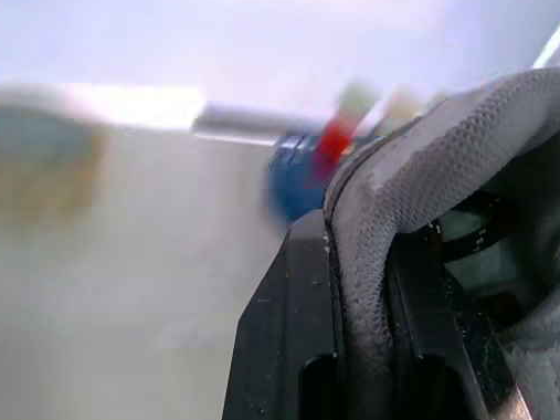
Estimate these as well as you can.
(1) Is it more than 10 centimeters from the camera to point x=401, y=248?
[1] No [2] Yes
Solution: 1
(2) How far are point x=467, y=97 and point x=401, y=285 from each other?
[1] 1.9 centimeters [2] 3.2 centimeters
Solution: 2
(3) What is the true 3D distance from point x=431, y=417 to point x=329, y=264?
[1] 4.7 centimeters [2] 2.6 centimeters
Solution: 2
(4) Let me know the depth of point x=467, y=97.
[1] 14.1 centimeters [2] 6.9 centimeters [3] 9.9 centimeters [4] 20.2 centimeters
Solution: 2
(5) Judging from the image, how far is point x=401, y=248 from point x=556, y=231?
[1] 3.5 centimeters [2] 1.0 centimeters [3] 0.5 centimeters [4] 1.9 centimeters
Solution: 1
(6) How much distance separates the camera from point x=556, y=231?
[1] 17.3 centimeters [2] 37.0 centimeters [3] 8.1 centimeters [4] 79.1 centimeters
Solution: 3
